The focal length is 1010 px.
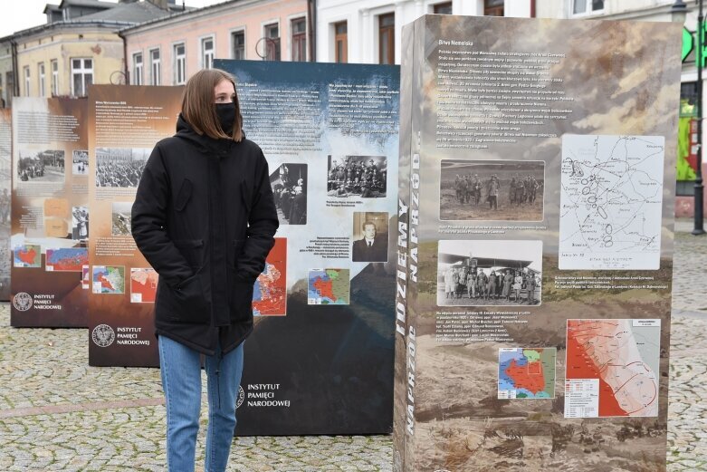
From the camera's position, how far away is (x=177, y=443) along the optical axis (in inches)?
158

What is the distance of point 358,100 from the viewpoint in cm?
557

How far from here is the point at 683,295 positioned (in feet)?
40.1

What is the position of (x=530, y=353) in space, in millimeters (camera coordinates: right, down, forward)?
(735, 487, 4172)

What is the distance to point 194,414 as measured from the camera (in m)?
4.06

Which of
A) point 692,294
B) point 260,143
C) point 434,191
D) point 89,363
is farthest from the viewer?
point 692,294

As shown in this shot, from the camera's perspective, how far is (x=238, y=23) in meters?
38.5

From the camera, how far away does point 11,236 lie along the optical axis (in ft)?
32.7

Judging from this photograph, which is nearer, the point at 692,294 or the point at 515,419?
the point at 515,419

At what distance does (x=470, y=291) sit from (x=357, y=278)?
67.5 inches

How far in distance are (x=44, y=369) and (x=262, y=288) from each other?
299 cm

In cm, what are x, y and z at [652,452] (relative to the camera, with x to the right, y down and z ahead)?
(129, 93, 434)

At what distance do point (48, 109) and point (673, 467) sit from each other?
22.5 feet

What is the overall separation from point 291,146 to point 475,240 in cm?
176

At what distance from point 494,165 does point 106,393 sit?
3936 millimetres

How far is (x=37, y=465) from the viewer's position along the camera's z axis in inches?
203

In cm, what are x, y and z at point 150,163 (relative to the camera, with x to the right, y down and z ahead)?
(-80, -29, 399)

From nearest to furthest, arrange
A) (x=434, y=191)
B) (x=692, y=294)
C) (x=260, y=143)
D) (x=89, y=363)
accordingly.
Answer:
(x=434, y=191)
(x=260, y=143)
(x=89, y=363)
(x=692, y=294)

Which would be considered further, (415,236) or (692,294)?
(692,294)

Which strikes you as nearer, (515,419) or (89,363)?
(515,419)

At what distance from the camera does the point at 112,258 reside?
26.0ft

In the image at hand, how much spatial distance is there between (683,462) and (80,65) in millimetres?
46999

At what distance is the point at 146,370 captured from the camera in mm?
7871
